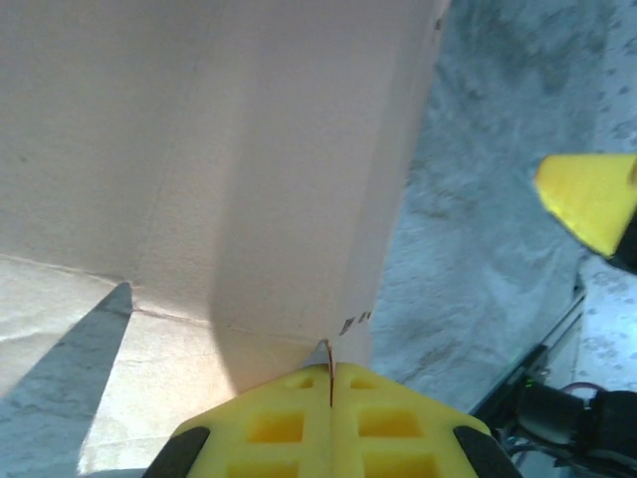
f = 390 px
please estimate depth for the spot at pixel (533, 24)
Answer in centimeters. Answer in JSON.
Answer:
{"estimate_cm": 32.8}
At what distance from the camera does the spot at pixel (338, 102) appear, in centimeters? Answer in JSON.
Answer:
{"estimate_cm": 17.3}
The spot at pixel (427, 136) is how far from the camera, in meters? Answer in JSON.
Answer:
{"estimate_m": 0.239}
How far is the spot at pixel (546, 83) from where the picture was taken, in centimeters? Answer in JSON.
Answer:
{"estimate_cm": 37.1}
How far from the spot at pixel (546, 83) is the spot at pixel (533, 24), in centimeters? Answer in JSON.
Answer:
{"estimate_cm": 6.4}
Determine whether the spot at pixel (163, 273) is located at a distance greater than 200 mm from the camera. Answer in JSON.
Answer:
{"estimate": false}
